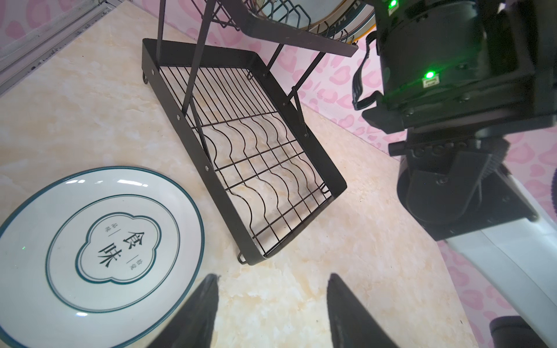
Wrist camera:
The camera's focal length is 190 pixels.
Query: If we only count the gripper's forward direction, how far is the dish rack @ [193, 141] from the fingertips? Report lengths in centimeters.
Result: About 24 centimeters along the axis.
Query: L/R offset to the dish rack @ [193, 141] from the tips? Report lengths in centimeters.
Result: 12 centimeters left, more or less.
